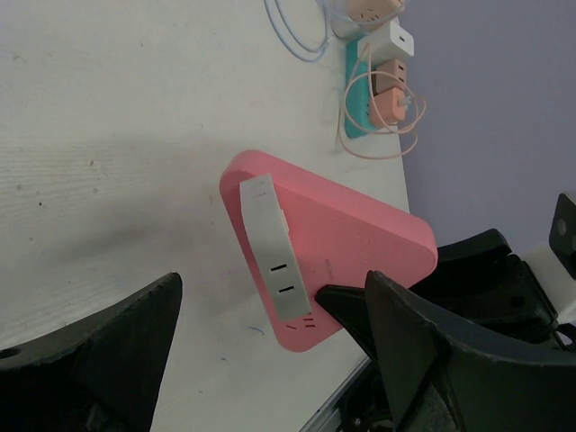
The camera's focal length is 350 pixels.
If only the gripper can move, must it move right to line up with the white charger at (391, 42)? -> yes
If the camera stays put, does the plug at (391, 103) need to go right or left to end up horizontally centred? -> left
